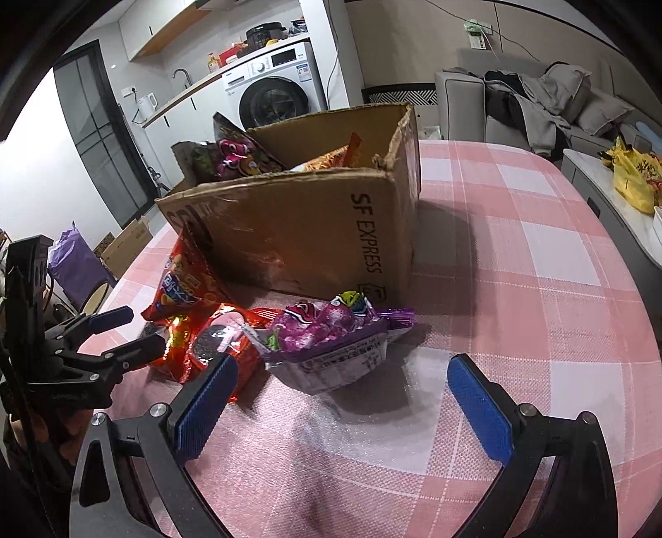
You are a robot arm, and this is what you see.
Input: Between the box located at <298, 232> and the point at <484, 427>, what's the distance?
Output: 15.5 centimeters.
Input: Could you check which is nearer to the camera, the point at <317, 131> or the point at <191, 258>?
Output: The point at <191, 258>.
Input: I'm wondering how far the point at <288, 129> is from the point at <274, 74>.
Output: 175.8 centimeters.
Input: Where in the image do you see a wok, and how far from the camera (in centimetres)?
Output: No wok in view, so I can't say.
